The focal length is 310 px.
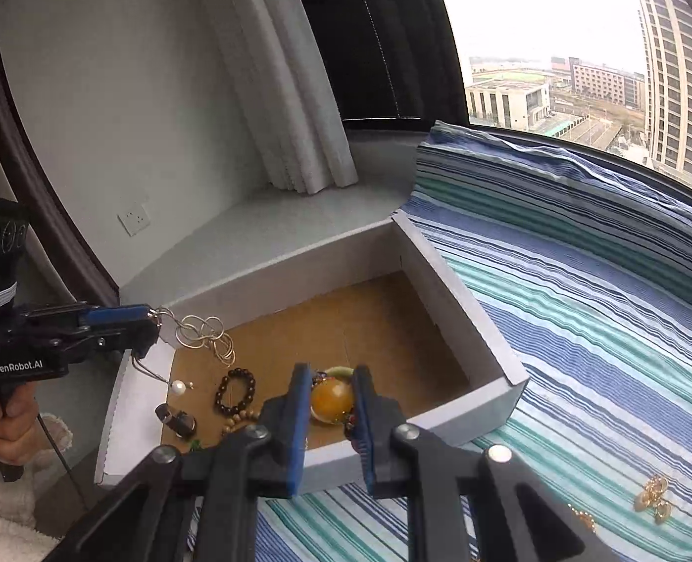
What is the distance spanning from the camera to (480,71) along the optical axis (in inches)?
21.49

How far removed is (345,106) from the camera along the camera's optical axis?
903mm

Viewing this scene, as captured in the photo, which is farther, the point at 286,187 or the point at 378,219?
the point at 286,187

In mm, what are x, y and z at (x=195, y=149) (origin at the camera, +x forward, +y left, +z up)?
(844, 486, 437)

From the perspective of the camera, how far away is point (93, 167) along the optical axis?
63.9cm

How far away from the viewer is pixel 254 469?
0.206 feet

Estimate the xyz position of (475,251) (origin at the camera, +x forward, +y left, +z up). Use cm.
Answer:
(50.8, -23.1, 5.4)

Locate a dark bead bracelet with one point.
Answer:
(235, 392)

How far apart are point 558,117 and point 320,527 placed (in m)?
0.83

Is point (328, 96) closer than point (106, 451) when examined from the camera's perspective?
No

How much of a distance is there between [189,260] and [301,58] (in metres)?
0.63

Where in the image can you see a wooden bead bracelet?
(237, 419)

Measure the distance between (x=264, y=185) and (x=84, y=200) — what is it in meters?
0.65

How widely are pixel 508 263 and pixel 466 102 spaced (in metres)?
0.44

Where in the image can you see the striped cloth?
(607, 346)

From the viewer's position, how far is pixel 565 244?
1.496 feet

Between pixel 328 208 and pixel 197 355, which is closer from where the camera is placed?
pixel 197 355

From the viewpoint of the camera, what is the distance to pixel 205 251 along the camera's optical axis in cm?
79.8

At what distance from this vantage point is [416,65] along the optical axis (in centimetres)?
62.7

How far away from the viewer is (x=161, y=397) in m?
0.41

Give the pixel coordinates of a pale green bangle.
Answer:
[339,371]
